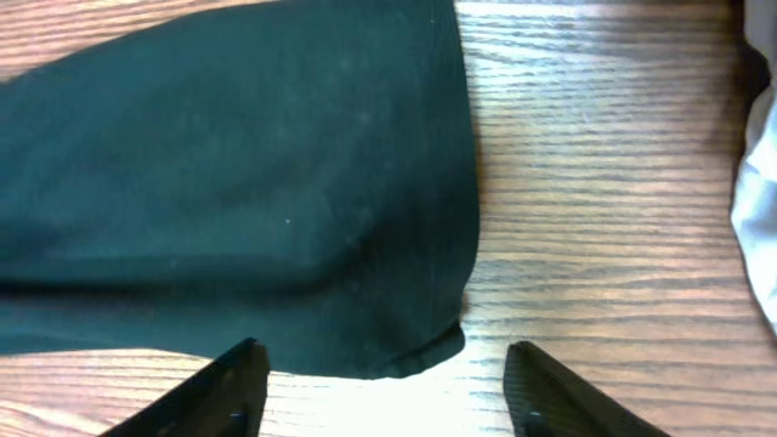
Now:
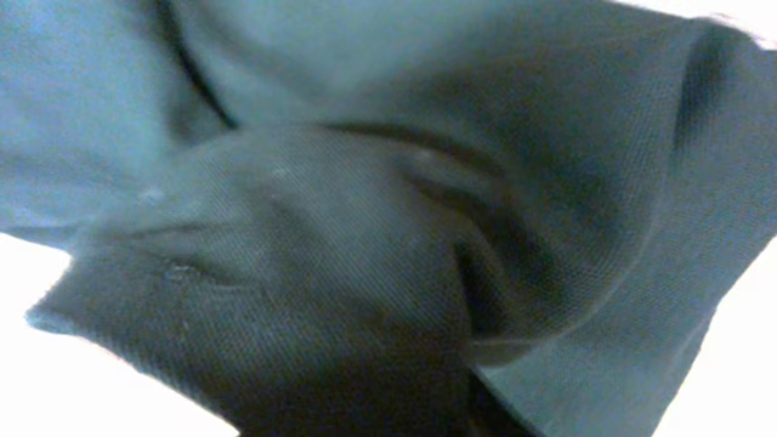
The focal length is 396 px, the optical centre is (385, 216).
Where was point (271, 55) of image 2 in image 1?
[34, 225]
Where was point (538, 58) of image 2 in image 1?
[165, 182]
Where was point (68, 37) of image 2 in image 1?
out of view
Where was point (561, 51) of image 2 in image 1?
[175, 173]
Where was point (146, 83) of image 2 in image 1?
out of view
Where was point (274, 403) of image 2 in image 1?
on the gripper
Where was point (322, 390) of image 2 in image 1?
on the gripper
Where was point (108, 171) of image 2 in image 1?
out of view
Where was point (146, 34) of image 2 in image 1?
out of view
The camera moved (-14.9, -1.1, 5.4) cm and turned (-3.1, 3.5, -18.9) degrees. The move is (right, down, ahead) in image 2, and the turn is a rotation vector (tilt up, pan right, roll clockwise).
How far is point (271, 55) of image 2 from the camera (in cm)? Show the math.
Match in image 1: (34, 225)
Lens distortion: small
Corrected for the turn = (34, 225) rotated by (3.1, -3.5, 18.9) degrees = (6, 78)
Disparity in x = 6 - 271 = -265 px
Pixels from centre = 6 - 385 = -379 px
Depth = (focal length * move right - pixels from centre * move ahead) / disparity = (396 * (-14.9) - (-379) * 5.4) / (-265) = (-5900.4 - (-2046.6)) / (-265) = -3853.8 / (-265) = 14.5 cm
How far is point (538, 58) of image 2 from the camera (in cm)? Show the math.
Match in image 1: (165, 182)
Lens distortion: small
Corrected for the turn = (165, 182) rotated by (3.1, -3.5, 18.9) degrees = (158, 82)
Disparity in x = 158 - 538 = -380 px
Pixels from centre = 158 - 385 = -227 px
Depth = (focal length * move right - pixels from centre * move ahead) / disparity = (396 * (-14.9) - (-227) * 5.4) / (-380) = (-5900.4 - (-1225.8)) / (-380) = -4674.6 / (-380) = 12.3 cm
